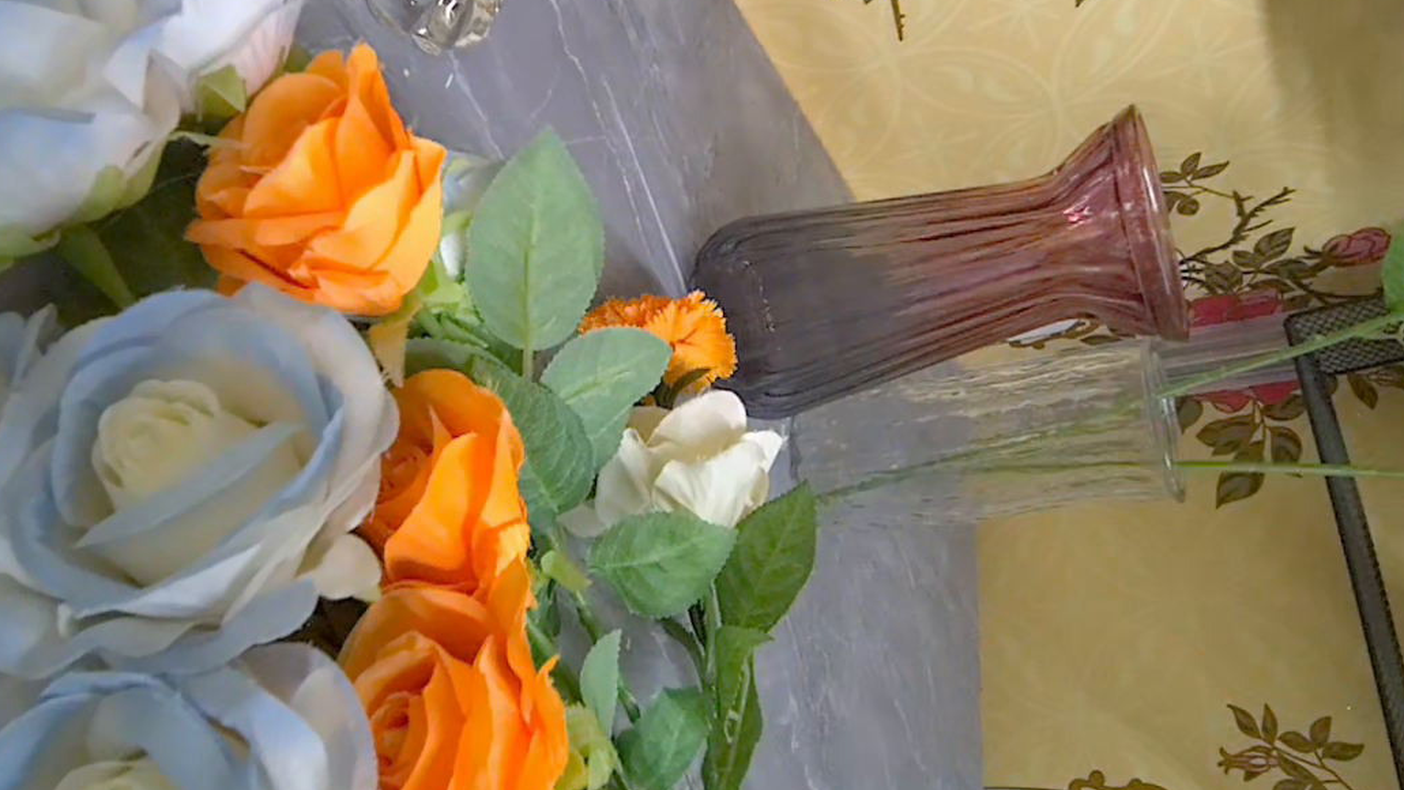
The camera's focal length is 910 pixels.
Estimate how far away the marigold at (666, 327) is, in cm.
40.1
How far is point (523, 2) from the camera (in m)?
0.418
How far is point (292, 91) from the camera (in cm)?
23.0
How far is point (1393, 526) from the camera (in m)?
0.703
